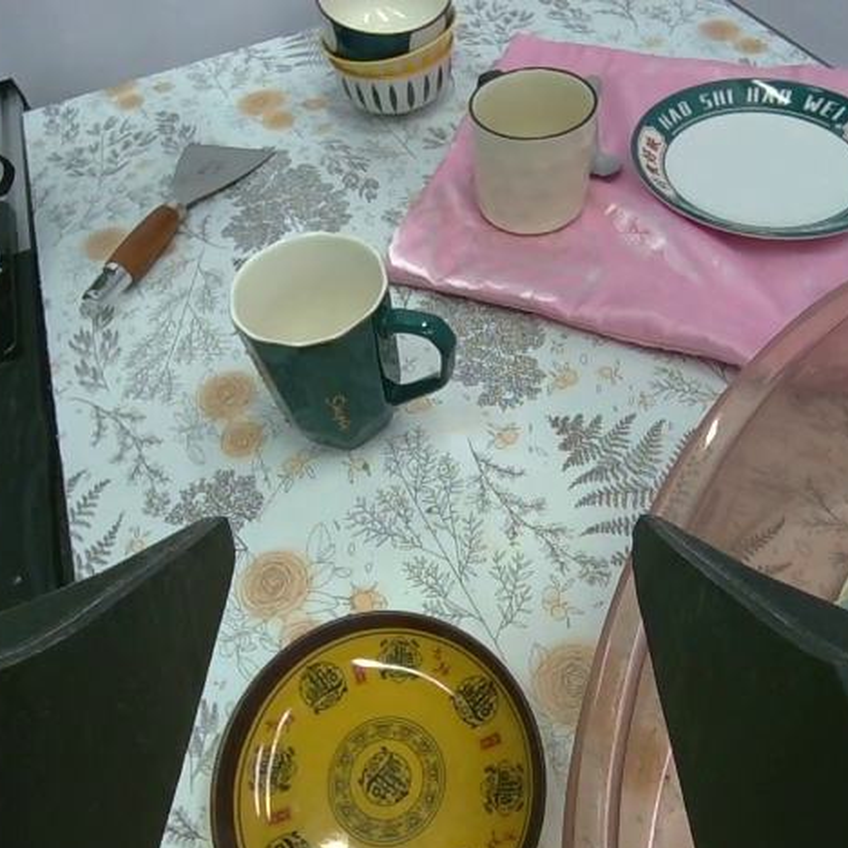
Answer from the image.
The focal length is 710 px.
A lid slides in horizontally and hides the dark green mug at (318,321) only after hiding the cream mug at (535,113). From which side of the image does it enter: left or right? -> Right.
In OpenGL-style texture coordinates with v = 0 at the bottom of the image, which has the greater v, the dark green mug at (318,321) or the cream mug at (535,113)? -> The cream mug.
Does moving the dark green mug at (318,321) a short way to the left in the image take it farther from the cream mug at (535,113)? -> Yes.
To focus on the dark green mug at (318,321) instead of the wooden-handled spatula at (209,167), should a photographer set the lens nearer or farther? -> Nearer.
